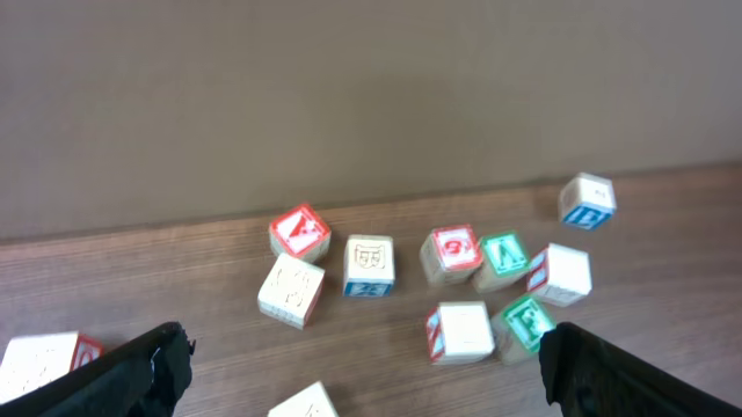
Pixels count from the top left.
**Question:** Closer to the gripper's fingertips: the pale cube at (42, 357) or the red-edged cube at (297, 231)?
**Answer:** The red-edged cube

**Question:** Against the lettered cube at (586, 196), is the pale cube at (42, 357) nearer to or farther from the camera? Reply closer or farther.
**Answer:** Closer

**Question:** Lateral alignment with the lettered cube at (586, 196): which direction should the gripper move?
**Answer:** Right

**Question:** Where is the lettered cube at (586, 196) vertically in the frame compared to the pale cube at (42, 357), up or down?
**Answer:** Up

